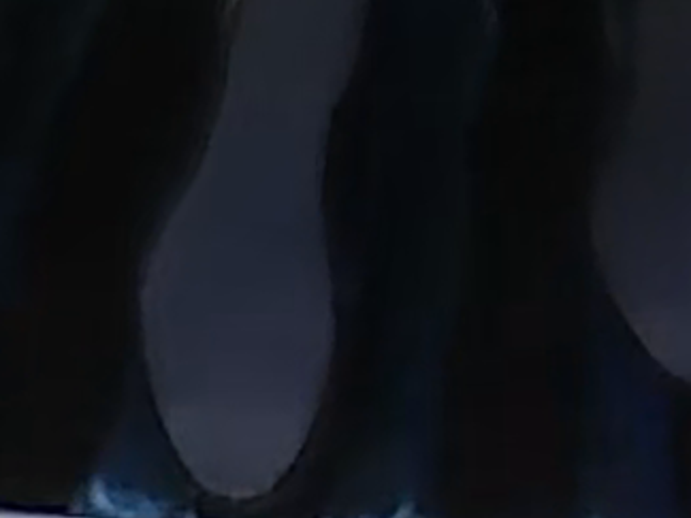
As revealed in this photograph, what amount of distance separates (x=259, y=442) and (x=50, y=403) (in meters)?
0.108

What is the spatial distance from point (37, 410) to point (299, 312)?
0.126m

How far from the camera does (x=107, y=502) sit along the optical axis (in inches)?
25.32

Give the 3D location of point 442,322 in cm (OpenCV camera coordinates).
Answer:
(4.0, 2.6, 69.2)

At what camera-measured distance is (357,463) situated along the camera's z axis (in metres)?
0.647

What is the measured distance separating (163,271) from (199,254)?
1.6 centimetres

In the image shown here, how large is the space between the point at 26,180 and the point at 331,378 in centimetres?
18.9

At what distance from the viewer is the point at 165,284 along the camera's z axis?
2.214 feet

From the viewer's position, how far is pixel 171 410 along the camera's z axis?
2.157 feet

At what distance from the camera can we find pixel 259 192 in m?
0.685

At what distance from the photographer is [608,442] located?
0.658 meters

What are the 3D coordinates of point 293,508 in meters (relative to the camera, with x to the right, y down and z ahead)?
(-0.019, 0.094, 0.645)

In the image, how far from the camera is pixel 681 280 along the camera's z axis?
2.060 feet

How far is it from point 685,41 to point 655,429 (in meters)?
0.178

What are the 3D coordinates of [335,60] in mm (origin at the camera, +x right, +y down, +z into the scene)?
(-4, -82, 700)

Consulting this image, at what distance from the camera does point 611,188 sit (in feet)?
2.223

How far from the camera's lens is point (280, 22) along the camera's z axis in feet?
2.320

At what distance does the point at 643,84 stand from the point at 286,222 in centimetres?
16.7
